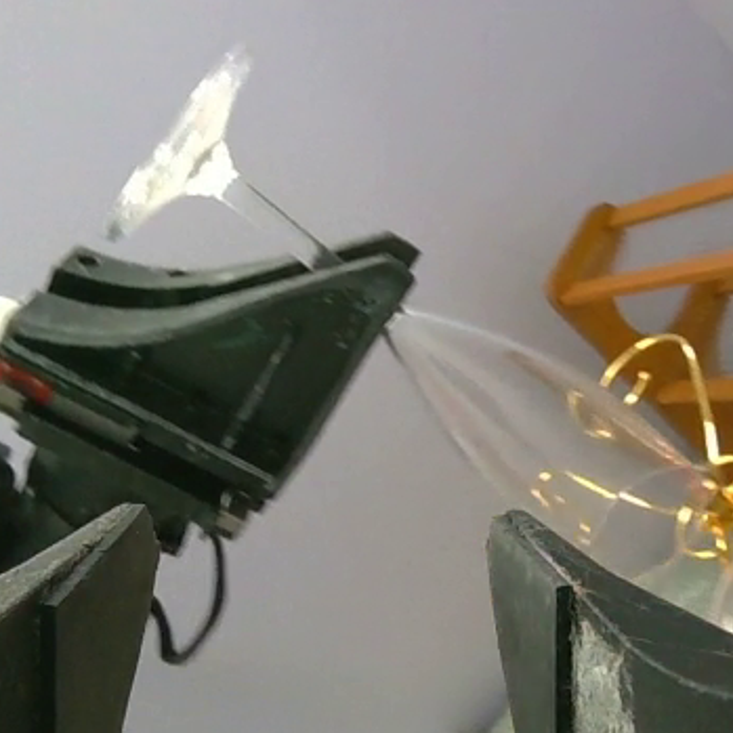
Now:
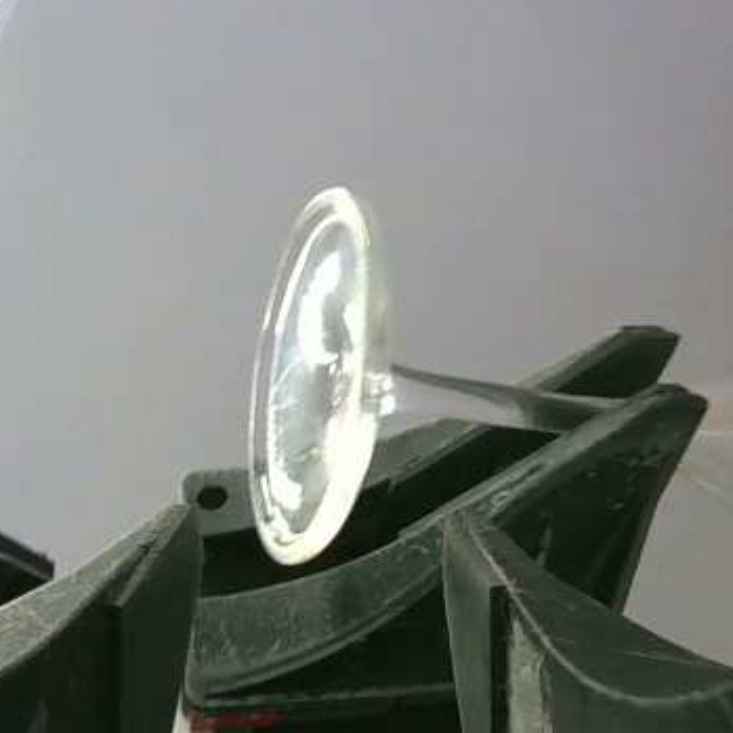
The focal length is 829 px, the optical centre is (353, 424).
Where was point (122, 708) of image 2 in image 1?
on the gripper
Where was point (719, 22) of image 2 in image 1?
[468, 119]
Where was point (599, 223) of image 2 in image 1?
hidden
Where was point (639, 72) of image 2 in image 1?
[405, 143]
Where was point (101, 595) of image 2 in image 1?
on the gripper
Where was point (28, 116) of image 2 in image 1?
out of view
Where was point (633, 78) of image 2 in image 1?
[399, 147]
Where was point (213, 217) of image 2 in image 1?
[17, 182]
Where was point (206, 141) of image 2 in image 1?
[22, 112]
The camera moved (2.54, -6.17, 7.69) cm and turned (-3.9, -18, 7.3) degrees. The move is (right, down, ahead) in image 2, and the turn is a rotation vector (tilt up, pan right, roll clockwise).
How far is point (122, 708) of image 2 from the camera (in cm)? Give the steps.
Match in image 1: it moves with the camera, so can't triangulate
Depth ≈ 8.3 cm
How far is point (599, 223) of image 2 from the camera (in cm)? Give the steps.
Match in image 1: hidden, so can't triangulate
Depth ≈ 63.0 cm
